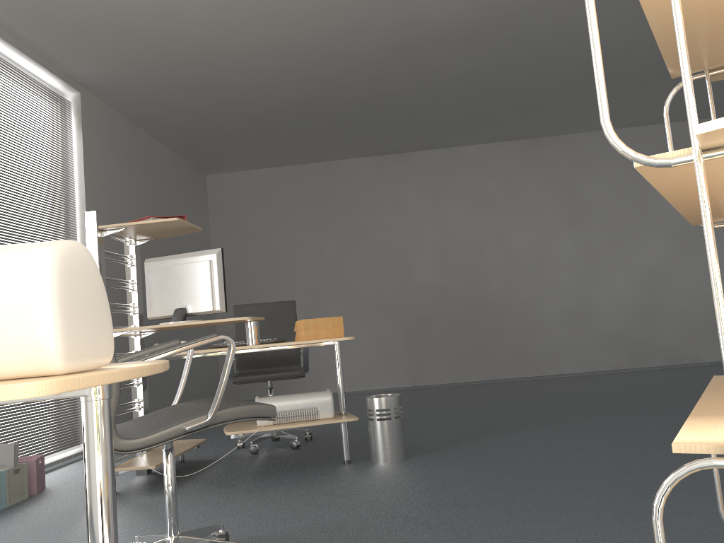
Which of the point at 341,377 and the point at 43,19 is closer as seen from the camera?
the point at 341,377

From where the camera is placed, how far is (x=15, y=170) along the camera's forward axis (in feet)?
14.3

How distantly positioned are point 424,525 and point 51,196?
12.6 ft

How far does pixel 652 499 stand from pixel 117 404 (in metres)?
2.02

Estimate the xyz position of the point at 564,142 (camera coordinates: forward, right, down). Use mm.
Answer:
(7886, 2548, -1623)

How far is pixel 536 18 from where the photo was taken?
475cm

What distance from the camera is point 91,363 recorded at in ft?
2.51

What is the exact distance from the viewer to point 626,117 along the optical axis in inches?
292

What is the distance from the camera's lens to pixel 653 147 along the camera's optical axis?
7774 mm

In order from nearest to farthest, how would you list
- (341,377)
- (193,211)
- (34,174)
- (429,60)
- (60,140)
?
(341,377) → (34,174) → (60,140) → (429,60) → (193,211)

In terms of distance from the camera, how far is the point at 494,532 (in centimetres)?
224

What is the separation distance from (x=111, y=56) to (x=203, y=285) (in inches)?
90.1

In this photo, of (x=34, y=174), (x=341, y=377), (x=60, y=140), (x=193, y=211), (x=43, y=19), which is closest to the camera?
(x=341, y=377)

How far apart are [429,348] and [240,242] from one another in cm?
278

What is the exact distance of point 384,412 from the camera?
3590mm

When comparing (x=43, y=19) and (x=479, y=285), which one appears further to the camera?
(x=479, y=285)

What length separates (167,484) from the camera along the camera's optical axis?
2126 millimetres

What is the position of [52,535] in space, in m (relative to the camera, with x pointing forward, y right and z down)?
(2.70, -1.33, 1.14)

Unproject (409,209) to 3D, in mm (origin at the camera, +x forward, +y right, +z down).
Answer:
(7985, 608, -788)

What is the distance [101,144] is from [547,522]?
4.79 meters

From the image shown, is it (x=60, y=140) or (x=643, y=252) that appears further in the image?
(x=643, y=252)

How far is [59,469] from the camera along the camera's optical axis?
4.29 metres

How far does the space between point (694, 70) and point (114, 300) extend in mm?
5200
